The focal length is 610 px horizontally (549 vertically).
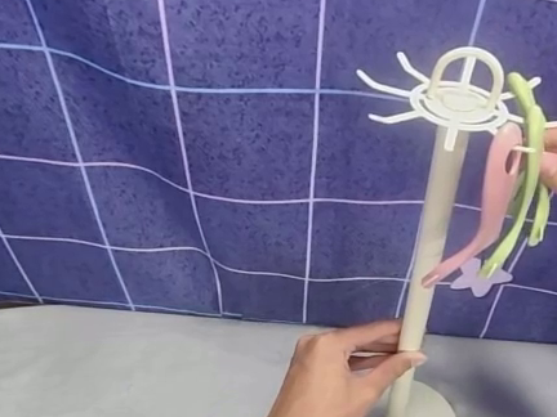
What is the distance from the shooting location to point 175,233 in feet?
2.095

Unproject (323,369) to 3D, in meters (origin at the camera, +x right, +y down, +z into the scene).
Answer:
(0.032, 0.133, 0.445)

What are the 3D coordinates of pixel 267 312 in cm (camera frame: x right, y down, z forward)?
(-1.3, 12.9, 69.0)

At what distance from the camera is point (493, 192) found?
315 mm

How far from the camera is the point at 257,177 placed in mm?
533

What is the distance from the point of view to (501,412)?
1.925ft

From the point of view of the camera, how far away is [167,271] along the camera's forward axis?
0.668 metres

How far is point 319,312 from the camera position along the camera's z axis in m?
0.671

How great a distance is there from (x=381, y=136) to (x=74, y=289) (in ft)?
1.353

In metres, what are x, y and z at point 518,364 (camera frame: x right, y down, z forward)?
(0.270, 0.192, 0.646)

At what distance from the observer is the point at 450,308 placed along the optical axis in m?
0.650

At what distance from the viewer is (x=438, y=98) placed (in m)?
0.335

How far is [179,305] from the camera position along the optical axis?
27.82 inches
